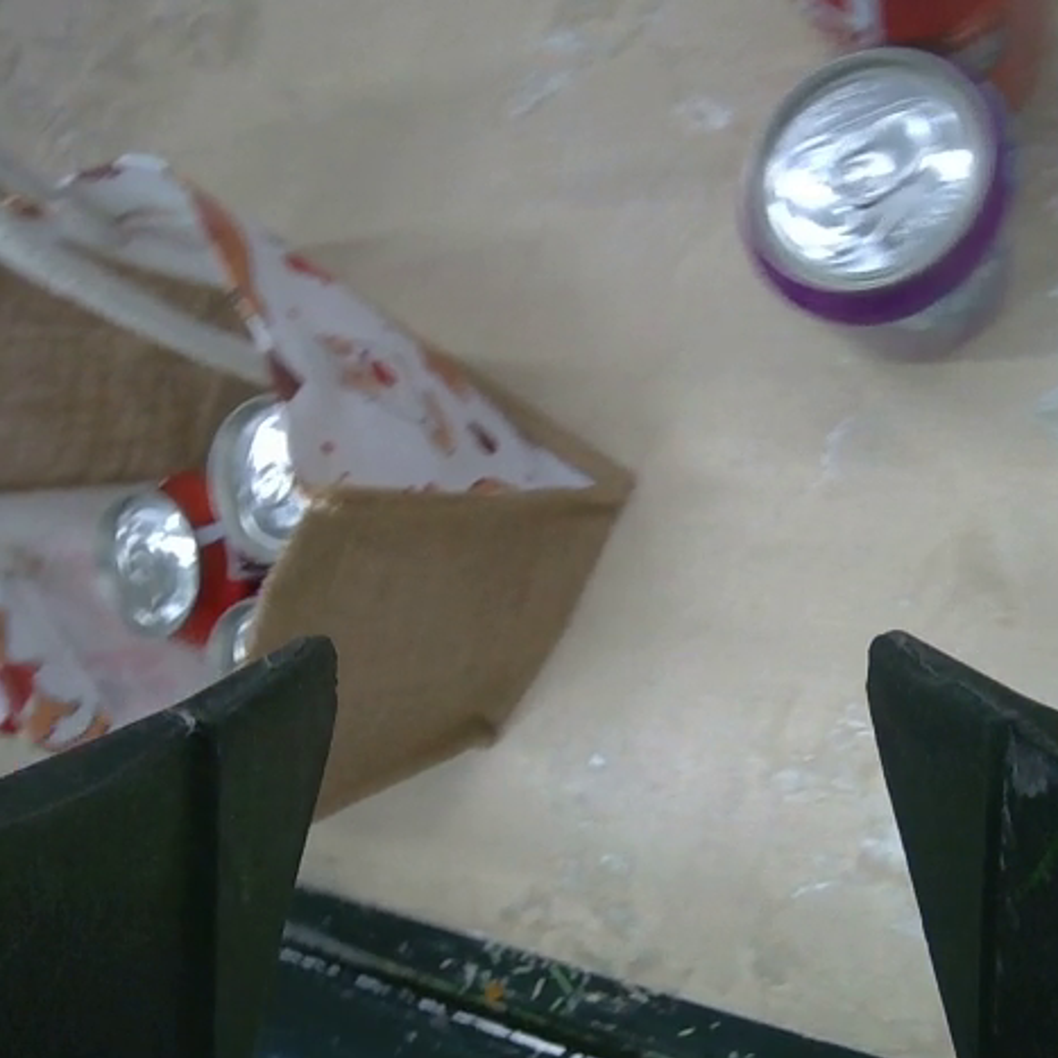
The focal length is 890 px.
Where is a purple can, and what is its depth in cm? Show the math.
Position in the image: (877, 186)
Edge pixels: (747, 193), (1007, 209)
Apparent size = sqrt((1007 - 747)^2 + (209 - 193)^2) = 260 px
True size ≈ 6.0 cm
Distance = focal length * true size / apparent size = 890 * 6.0 / 260 = 20.5 cm
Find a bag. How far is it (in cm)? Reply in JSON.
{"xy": [78, 368], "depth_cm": 35.5}
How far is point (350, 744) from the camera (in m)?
0.299
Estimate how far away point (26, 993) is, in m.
0.071
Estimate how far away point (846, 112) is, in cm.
20.6
